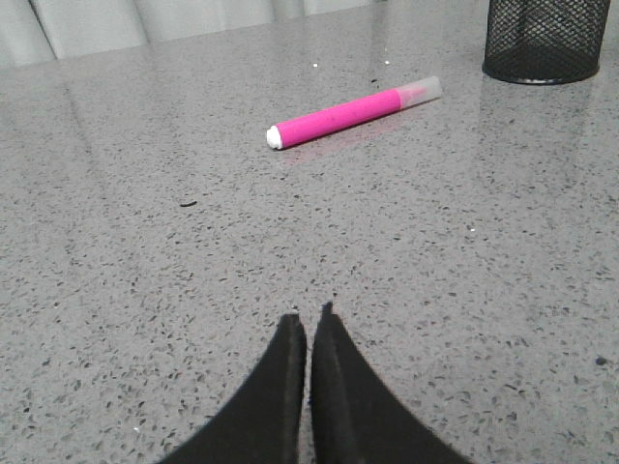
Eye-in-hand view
Camera-to-point (556, 118) range (inches)? Number only.
11.7

What's farther from the viewpoint: the bin at (546, 40) or point (340, 444)?
bin at (546, 40)

What is the distance between the pen at (353, 113) and point (340, 444), measured point to point (inches)? Number only.
10.7

How far away from the viewer does point (17, 206) sit (inches)? Number only.
11.1

Report the point-to-point distance between the bin at (546, 40) and point (292, 95). In inches, please. Number only.
7.4

Is point (446, 410) nearer the camera than the pen at (353, 113), or is it the reverse?
point (446, 410)

Can you tell me whether point (292, 95) or point (97, 429) is closer to the camera?
point (97, 429)

